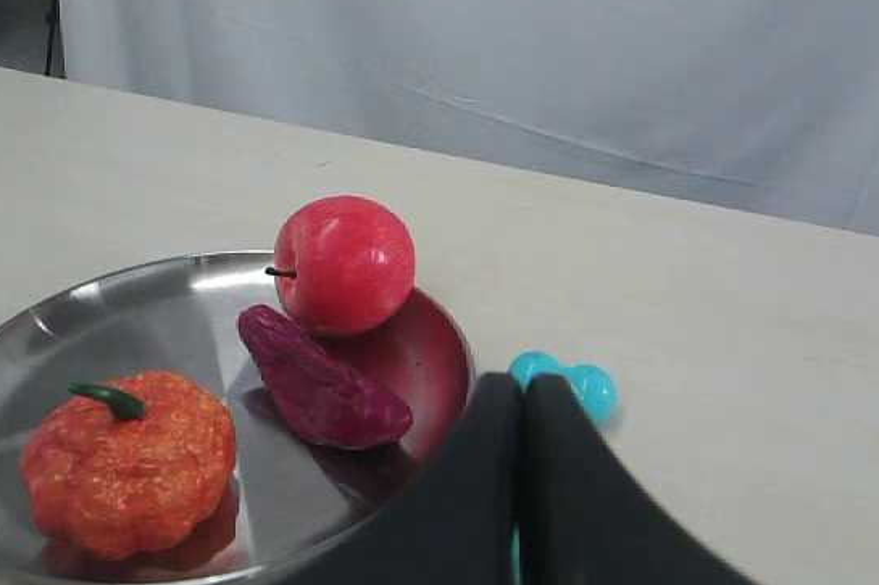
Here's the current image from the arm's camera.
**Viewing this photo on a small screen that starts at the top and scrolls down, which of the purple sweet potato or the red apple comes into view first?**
The red apple.

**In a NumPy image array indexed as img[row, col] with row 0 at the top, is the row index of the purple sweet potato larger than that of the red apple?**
Yes.

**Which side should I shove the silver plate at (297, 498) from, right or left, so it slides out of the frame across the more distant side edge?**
Left.

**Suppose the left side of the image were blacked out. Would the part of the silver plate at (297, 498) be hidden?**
Yes.

